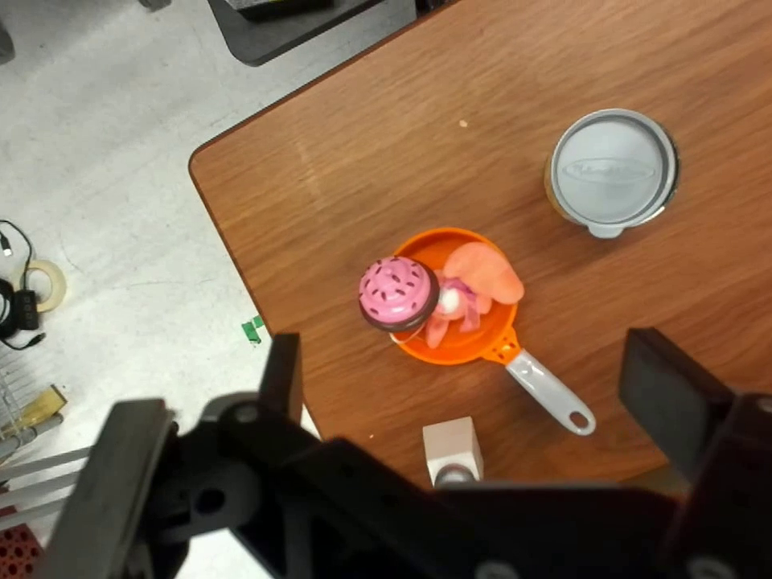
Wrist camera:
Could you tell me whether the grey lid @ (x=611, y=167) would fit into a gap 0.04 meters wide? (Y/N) N
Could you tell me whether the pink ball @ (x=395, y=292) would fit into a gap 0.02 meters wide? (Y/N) N
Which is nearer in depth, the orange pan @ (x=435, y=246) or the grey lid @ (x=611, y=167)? The grey lid
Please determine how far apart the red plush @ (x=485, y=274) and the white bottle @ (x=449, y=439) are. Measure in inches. 4.4 inches
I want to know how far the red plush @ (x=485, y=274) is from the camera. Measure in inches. 14.1 inches
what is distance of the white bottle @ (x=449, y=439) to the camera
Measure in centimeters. 38.4 centimeters
